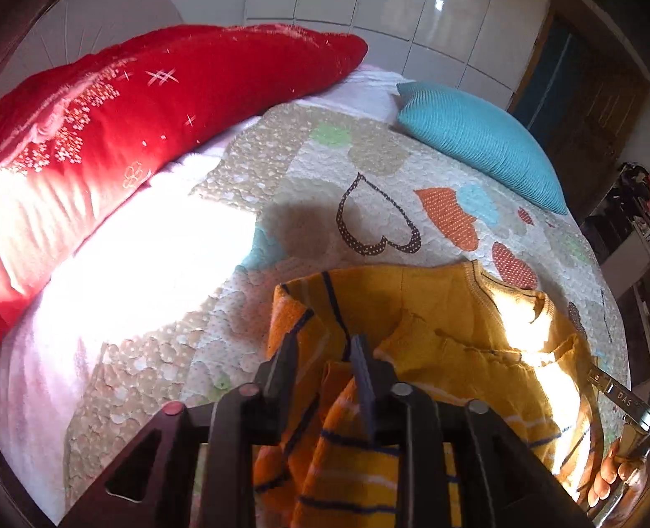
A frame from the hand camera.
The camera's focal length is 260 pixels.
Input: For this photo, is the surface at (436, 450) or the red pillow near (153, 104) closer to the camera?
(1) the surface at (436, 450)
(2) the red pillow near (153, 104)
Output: 1
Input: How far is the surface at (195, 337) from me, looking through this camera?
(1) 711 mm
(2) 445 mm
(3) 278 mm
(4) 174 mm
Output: 4
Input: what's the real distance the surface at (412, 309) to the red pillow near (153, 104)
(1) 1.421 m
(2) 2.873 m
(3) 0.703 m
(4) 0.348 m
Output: 4
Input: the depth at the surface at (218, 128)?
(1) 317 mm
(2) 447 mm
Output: 1
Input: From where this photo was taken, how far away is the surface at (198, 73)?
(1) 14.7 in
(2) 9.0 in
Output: 2
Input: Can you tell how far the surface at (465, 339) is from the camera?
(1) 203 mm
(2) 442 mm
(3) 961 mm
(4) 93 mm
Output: 1
